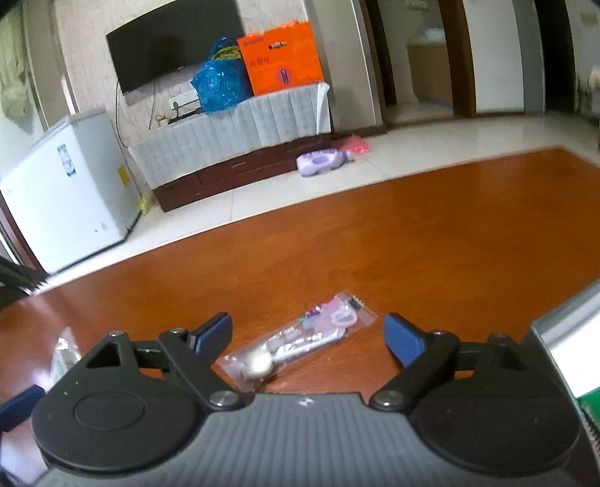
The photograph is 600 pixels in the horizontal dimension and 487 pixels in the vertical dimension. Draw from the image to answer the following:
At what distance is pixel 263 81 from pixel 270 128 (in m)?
0.29

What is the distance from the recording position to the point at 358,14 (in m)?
1.46

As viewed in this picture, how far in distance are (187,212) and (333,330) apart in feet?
5.32

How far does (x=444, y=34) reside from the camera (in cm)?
196.1

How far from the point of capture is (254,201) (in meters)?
1.47

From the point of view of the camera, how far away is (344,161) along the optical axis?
1597 mm

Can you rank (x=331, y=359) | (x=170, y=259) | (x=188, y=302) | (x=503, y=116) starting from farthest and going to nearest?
(x=503, y=116) > (x=170, y=259) > (x=188, y=302) > (x=331, y=359)

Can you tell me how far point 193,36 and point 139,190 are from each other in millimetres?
1224

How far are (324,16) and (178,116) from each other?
1278mm

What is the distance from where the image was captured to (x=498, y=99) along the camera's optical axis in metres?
1.98

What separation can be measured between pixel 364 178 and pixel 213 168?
90.0cm

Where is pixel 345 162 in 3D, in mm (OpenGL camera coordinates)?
(243, 529, -1622)

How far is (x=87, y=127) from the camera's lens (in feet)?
3.93

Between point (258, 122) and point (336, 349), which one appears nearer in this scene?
point (336, 349)

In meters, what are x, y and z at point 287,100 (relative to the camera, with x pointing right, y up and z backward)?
(-0.101, 0.837, -1.414)

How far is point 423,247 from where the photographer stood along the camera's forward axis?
215mm

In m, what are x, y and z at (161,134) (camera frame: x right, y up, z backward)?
(-0.841, 0.675, -1.381)

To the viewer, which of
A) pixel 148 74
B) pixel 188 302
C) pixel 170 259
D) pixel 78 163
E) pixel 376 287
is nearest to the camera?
pixel 376 287

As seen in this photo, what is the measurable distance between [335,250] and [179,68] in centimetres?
197.2

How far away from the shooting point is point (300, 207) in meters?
0.32

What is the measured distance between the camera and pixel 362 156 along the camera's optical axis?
1673mm

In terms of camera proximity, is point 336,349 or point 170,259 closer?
point 336,349

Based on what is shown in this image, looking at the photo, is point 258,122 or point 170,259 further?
point 258,122
